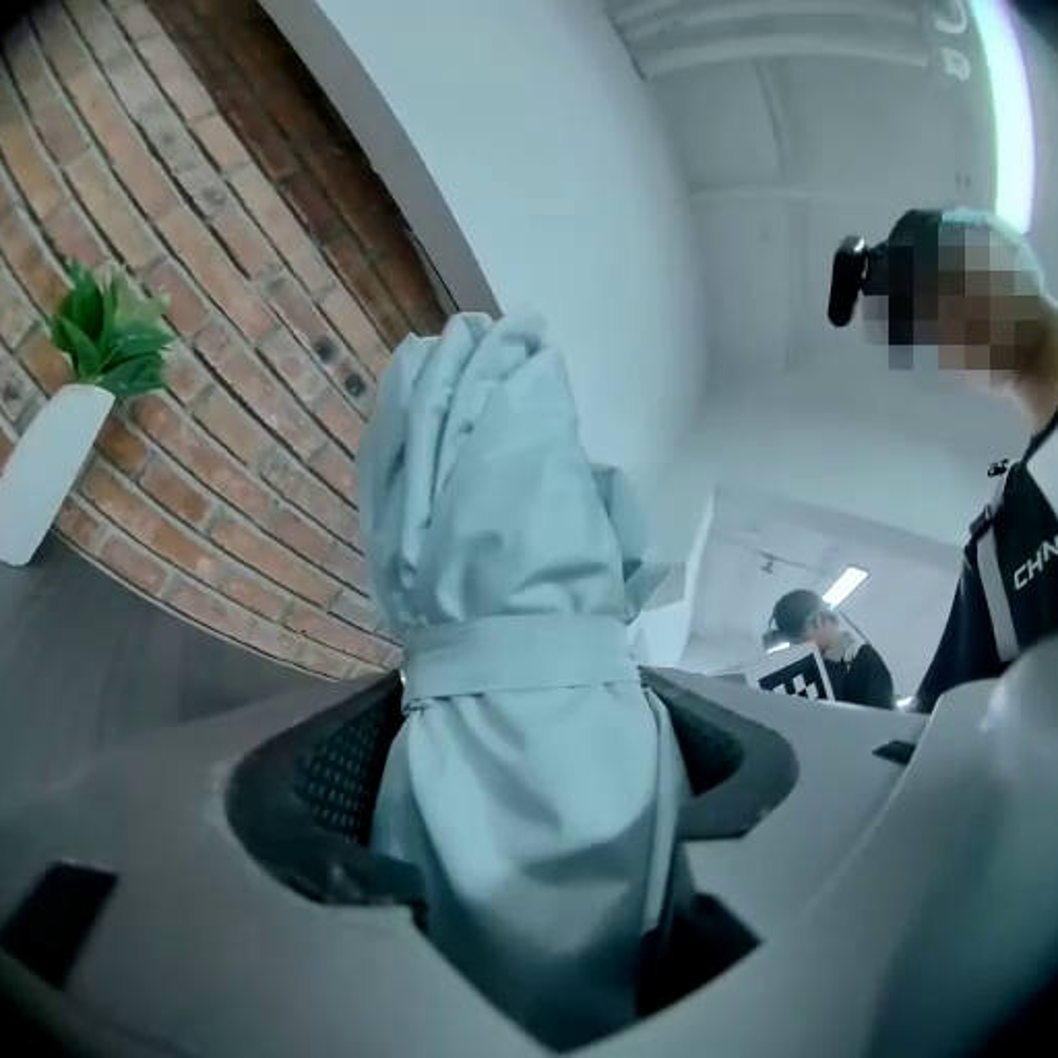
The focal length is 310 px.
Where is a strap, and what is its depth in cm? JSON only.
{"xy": [532, 651], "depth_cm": 7.4}
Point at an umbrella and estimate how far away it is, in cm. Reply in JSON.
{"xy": [532, 792], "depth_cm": 5.8}
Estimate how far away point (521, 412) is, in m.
0.093
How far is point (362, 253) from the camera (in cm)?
37.7
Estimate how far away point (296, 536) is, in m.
0.437
